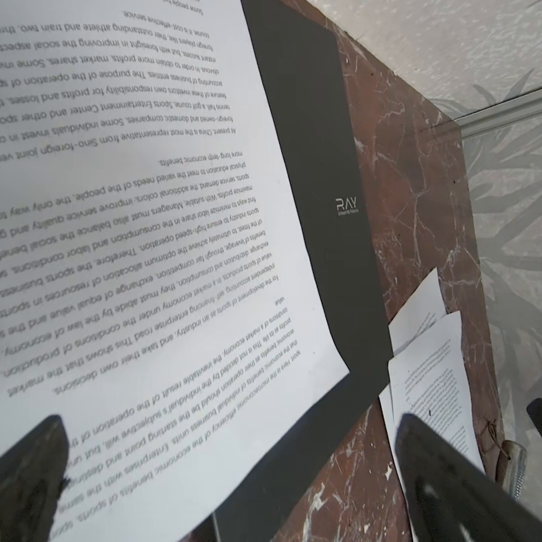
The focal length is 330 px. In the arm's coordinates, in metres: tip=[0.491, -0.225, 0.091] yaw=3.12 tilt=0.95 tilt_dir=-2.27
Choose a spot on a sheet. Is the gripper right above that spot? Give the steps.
Sheet: at (29, 230)
Going straight down, the gripper lands at: (120, 396)
Offset right in the picture: about -0.041 m
Offset up in the picture: about 0.063 m
Picture right, in the arm's axes = (cos(yaw), sin(yaw)) = (cos(3.12), sin(3.12)) = (-1.000, 0.022)
Picture up, in the arm's axes = (-sin(yaw), cos(yaw)) = (-0.022, -1.000)
Move = offset right * picture right + offset up * picture up = -0.041 * (-1.000, 0.022) + 0.063 * (-0.022, -1.000) = (0.040, -0.064) m
Goal = tip + move = (0.491, -0.225) + (0.040, -0.064) = (0.531, -0.289) m
Distance to move = sqrt(0.040^2 + (-0.064)^2) = 0.075 m
Lined up (within 0.02 m)? 0.075 >= 0.02, so no
